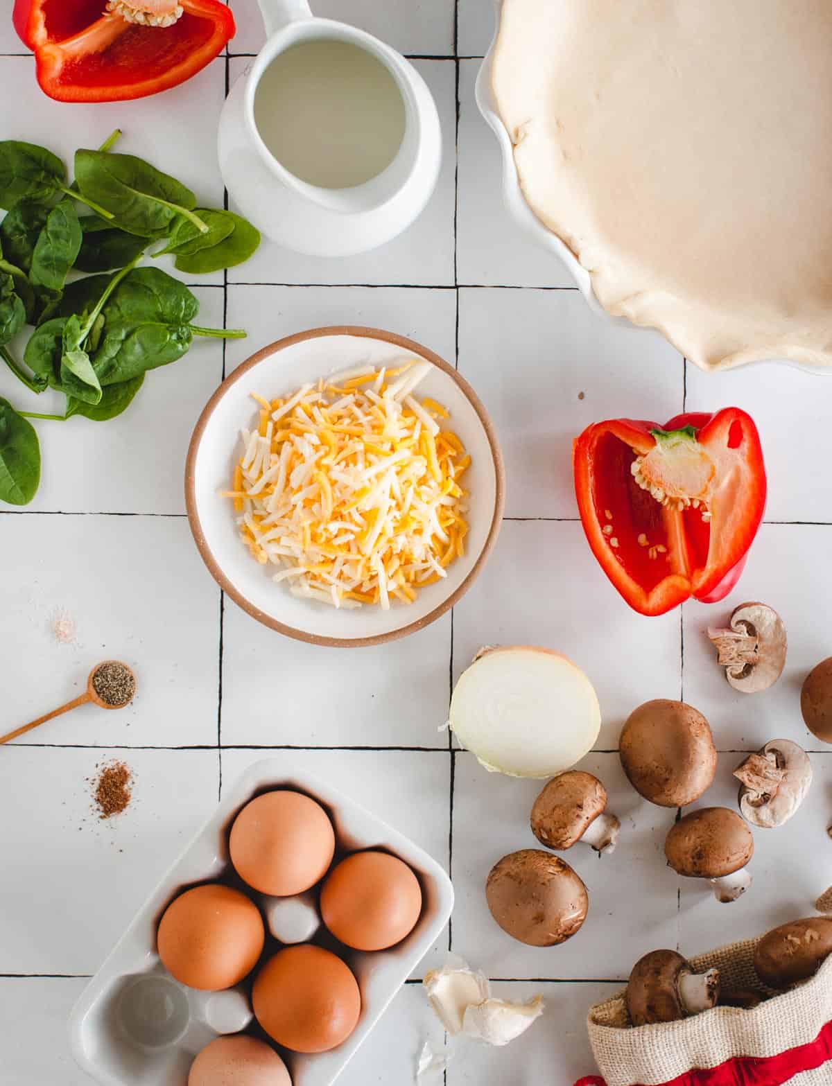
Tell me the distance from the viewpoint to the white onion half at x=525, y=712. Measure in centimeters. 65.6 cm.
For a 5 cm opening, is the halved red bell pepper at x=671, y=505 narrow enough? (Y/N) N.
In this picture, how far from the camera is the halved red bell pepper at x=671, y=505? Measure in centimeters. 65.9 cm.
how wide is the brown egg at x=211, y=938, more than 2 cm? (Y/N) Y.
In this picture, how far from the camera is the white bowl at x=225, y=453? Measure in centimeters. 65.6 cm.
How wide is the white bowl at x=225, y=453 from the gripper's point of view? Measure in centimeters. 13.8 cm.
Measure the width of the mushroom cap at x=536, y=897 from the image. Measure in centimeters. 4.6 cm.
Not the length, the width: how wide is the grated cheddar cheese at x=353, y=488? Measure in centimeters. 10.1 cm.
